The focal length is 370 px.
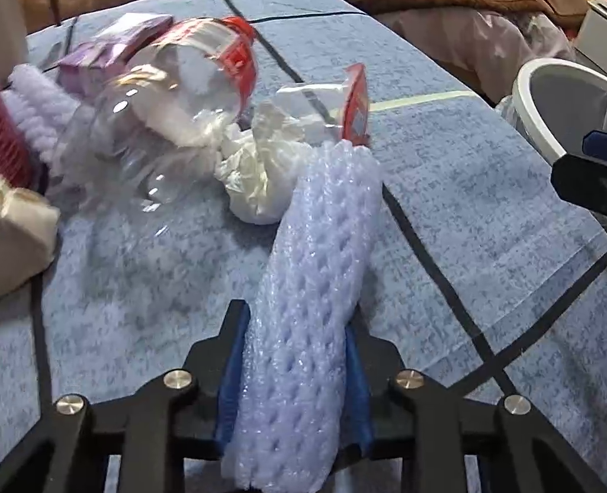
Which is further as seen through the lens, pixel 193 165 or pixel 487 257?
pixel 487 257

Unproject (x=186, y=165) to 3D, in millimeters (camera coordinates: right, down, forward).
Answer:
(-44, -30, 130)

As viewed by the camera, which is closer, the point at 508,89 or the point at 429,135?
the point at 429,135

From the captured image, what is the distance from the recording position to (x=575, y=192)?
0.341 ft

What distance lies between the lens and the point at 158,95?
11.6 centimetres

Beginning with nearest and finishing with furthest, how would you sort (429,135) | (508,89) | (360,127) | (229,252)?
(229,252)
(360,127)
(429,135)
(508,89)

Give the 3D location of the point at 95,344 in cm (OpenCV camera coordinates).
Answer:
(-7.5, 3.8, 11.5)

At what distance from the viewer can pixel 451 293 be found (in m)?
0.141

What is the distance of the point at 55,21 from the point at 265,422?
34.9 centimetres

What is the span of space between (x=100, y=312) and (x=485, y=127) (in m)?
0.241

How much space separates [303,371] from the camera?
0.314ft

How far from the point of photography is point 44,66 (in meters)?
0.223

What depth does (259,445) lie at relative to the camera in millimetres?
87

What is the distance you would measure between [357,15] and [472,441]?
0.359 m

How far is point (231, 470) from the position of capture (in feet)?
0.282

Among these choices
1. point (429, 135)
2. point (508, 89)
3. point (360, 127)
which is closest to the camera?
point (360, 127)

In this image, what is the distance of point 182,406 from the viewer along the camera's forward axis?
0.073m

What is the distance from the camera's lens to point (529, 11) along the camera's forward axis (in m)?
0.626

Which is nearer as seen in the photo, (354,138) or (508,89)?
(354,138)

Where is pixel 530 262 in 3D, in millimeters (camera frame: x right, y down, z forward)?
(111, 10, 153)

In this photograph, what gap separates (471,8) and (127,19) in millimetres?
687

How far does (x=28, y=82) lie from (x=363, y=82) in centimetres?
18.2

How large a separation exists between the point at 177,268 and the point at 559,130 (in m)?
0.422
